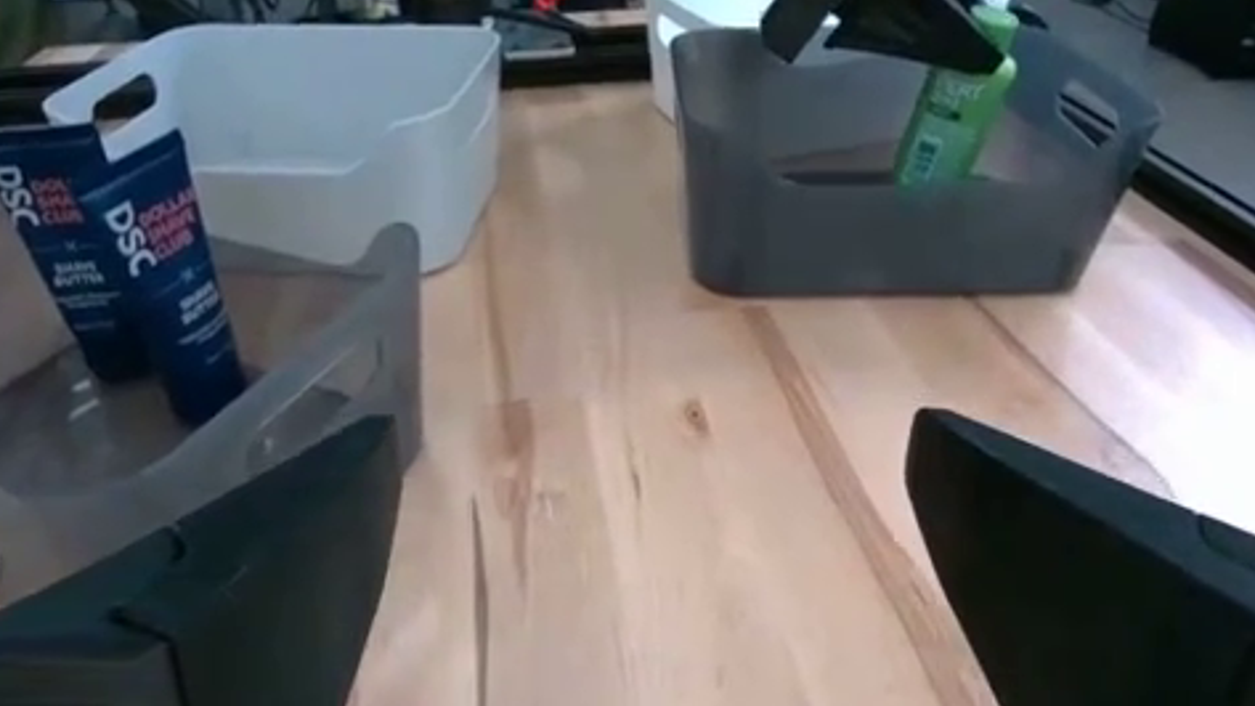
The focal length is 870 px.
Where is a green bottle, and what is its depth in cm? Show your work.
Position in the image: (959, 107)
Opposite edges: (925, 85), (998, 116)
Size in pixels = sqrt((998 - 925)^2 + (116 - 85)^2) = 79 px
Actual size ≈ 3.7 cm
Distance = focal length * actual size / size in pixels = 870 * 3.7 / 79 = 40.7 cm
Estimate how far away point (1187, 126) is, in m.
2.643
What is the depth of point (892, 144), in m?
0.489
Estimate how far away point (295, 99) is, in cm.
50.1
